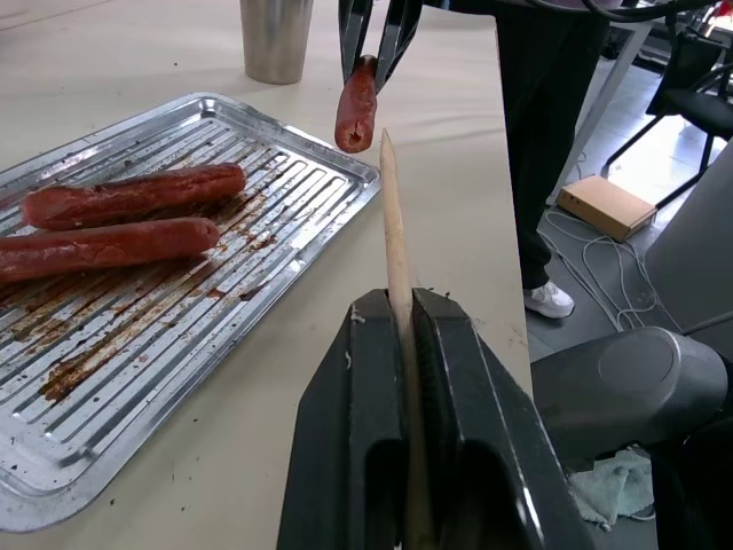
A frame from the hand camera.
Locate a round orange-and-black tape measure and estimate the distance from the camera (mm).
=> The camera can't see the round orange-and-black tape measure from here.
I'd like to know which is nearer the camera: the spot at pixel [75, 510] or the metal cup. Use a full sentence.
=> The nearer to the camera, of the spot at pixel [75, 510] and the metal cup, is the spot at pixel [75, 510].
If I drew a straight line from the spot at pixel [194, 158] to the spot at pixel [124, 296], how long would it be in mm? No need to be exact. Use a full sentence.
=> The spot at pixel [194, 158] and the spot at pixel [124, 296] sit about 109 mm from each other.
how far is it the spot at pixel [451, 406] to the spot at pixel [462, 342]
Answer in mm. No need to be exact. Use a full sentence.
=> In the real scene, the spot at pixel [451, 406] and the spot at pixel [462, 342] are separated by 13 mm, point to point.
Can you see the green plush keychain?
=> No
